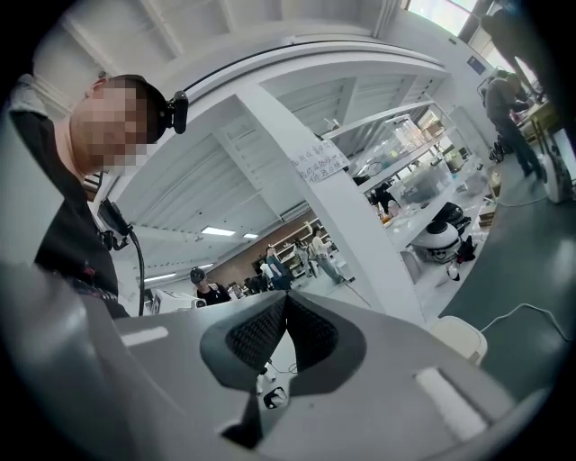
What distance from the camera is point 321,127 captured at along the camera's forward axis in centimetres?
220.6

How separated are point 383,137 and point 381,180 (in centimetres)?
55.9

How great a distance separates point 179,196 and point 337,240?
238.5 centimetres

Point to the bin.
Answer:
(461, 340)

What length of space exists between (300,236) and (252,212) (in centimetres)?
160.6

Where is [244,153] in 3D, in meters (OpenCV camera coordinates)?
(-0.692, -1.172, 1.929)

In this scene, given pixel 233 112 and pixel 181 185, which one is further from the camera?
pixel 181 185

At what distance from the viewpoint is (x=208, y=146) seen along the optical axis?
1418 millimetres

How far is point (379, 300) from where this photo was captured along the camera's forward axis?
57.4 centimetres

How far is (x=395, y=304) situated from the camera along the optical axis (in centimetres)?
56.1

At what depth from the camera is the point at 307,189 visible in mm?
736

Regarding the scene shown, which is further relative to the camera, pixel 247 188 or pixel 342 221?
pixel 247 188

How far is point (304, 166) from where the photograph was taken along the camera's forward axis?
27.14 inches

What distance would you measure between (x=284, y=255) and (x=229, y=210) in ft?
7.495

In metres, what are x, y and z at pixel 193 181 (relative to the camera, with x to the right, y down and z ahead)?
(-1.442, -0.704, 1.753)

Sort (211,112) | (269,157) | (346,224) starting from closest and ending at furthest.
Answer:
(346,224)
(211,112)
(269,157)

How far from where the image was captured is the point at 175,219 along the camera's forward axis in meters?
2.214

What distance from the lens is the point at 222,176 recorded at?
2.055m
